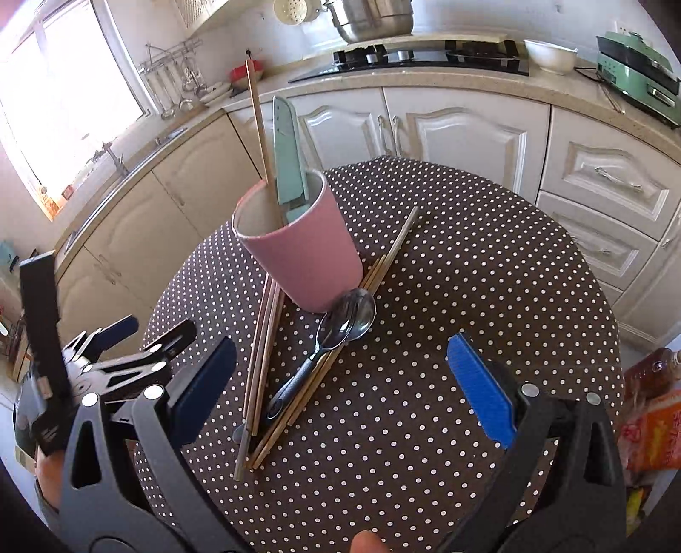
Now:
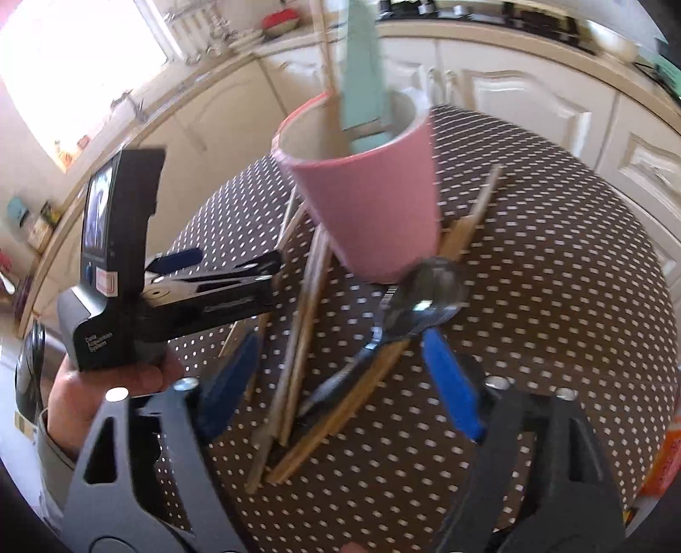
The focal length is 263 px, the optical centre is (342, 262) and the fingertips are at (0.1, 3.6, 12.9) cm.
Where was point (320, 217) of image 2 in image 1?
[269, 272]
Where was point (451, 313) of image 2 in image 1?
[364, 330]
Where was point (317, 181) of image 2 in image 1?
[262, 247]
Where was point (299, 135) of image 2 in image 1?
[248, 215]
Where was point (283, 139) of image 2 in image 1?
[236, 219]
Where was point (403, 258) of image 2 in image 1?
[331, 293]
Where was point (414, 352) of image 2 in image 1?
[343, 360]
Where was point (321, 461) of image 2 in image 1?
[285, 447]
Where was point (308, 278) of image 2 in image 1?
[268, 314]
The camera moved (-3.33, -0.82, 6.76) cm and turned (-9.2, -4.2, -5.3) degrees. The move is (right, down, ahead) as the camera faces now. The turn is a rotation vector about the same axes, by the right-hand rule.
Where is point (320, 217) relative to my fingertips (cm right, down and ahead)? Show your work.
Same point in image 1: (269, 272)
Lens distortion: too large to triangulate
Depth ≈ 14.0 cm
Right of the camera = (x - centre x) * depth / focal length = (320 - 342) * 14.0 / 263 = -1.2 cm
Down from the camera = (y - centre y) * depth / focal length = (217 - 262) * 14.0 / 263 = -2.4 cm
Offset = (right, down, depth) - fingertips = (-1.2, -2.4, 14.0) - (0.1, 3.6, 12.9) = (-1.3, -6.0, 1.1) cm
Between the fingers? no
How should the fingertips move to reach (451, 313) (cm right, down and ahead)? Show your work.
Same point in image 1: (364, 330)
Lens distortion: too large to triangulate
Depth ≈ 14.8 cm
Right of the camera ≈ 6.6 cm
Down from the camera ≈ 3.1 cm
Offset = (right, down, depth) - fingertips = (6.6, 3.1, 14.8) - (0.1, 3.6, 12.9) = (6.5, -0.5, 1.9) cm
Between the fingers? no
